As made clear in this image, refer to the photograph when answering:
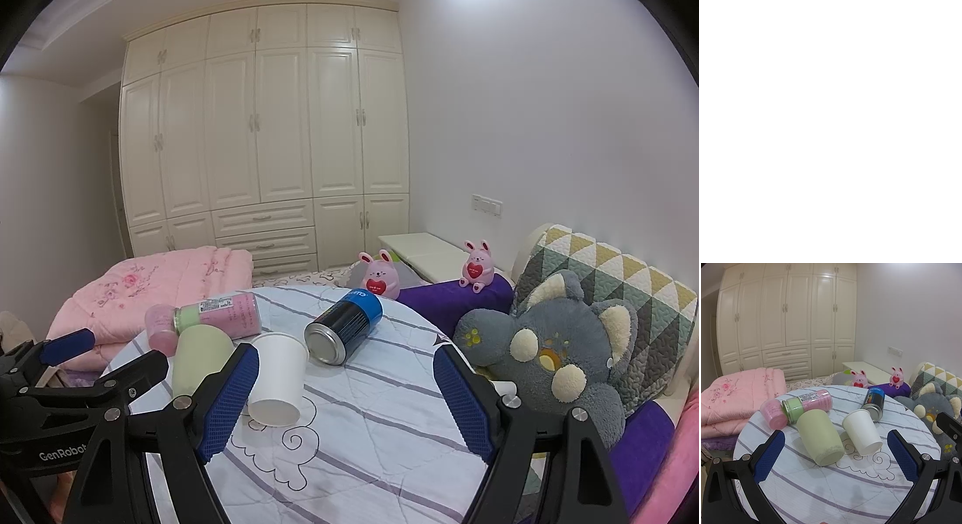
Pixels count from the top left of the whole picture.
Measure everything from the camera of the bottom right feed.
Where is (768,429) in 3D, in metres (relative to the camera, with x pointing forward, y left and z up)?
(0.299, 0.173, -0.097)

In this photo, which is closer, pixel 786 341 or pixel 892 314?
pixel 892 314

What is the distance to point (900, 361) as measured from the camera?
1224mm

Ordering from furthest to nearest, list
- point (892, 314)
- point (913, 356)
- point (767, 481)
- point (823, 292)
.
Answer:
1. point (823, 292)
2. point (892, 314)
3. point (913, 356)
4. point (767, 481)

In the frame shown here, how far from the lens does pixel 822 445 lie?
7.98 inches

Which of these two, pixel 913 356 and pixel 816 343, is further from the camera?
pixel 816 343

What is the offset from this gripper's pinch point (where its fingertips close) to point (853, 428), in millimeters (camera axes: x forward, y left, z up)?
(122, -42, -37)

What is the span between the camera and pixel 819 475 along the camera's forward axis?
0.198 m

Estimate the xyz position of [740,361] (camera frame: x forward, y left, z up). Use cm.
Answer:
(151.6, 142.7, 51.0)

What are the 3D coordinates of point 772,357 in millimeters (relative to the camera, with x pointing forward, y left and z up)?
(1712, 912, 562)

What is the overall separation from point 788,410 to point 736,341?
190.7 cm

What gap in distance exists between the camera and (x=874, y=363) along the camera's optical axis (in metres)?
1.703

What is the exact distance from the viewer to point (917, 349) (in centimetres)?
95.7

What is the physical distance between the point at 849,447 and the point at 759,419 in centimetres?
27.5

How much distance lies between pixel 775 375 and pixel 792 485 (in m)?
1.275

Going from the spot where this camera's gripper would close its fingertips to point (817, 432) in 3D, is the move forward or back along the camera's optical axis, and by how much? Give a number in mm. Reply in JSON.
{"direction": "forward", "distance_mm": 94}

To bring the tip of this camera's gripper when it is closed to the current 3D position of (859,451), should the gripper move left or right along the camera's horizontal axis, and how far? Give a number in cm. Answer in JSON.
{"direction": "right", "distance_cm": 5.1}

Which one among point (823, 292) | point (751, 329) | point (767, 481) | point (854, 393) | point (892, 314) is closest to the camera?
point (767, 481)

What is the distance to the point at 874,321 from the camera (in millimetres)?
1470

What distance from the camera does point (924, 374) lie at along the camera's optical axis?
79.4 cm

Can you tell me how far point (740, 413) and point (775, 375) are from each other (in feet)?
2.410

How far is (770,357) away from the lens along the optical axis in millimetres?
1702

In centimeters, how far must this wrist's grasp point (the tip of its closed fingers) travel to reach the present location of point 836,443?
9.5

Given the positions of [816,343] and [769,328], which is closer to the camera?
[769,328]

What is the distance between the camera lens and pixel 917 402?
0.713 meters

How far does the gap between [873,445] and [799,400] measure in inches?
8.25

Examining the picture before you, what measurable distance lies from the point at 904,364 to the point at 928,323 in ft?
1.821
